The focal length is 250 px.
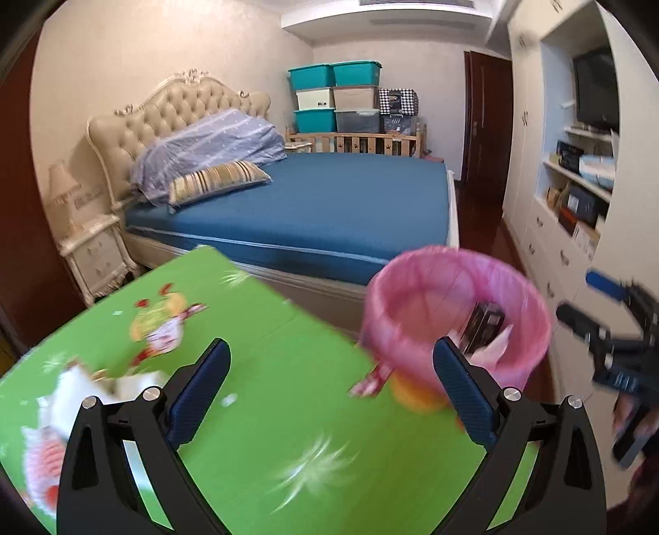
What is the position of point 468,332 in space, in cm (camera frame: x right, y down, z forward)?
(20.3, 9.0, 33.2)

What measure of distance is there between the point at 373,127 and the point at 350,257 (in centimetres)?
259.9

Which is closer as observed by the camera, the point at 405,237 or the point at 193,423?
the point at 193,423

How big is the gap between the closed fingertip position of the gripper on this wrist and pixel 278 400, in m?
0.112

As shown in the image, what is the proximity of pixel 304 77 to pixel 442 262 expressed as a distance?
11.140 ft

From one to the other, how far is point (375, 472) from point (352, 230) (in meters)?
0.669

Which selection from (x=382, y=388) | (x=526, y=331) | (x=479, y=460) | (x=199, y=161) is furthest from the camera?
(x=199, y=161)

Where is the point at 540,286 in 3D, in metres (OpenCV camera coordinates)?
(1.250, 0.087, 1.140)

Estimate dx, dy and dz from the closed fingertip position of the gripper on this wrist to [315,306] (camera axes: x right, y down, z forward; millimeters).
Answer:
(-60, 88, 763)

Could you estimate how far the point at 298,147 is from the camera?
285.9 cm

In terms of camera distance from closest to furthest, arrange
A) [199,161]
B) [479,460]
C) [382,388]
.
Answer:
[479,460] < [382,388] < [199,161]

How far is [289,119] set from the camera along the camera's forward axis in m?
2.935

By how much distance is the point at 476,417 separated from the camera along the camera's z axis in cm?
6.3

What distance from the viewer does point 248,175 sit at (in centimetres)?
120.0

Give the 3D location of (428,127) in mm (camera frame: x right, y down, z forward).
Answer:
(1409, -2130, 3106)

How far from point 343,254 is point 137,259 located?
1583 mm

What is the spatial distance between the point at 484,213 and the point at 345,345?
9.587ft

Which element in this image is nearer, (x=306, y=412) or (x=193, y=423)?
(x=193, y=423)

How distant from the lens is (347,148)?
2.939 m

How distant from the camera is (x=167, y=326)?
269 mm

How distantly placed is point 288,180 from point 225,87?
161.8cm

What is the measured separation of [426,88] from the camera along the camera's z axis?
2756mm

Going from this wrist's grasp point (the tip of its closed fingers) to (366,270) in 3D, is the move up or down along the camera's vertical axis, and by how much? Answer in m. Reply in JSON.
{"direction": "up", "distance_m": 0.041}

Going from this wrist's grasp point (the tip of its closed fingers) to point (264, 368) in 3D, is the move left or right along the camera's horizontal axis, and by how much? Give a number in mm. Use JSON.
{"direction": "left", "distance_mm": 65}

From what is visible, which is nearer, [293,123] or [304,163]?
[304,163]

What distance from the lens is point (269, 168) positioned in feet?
5.398

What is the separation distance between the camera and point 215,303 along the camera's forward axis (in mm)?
306
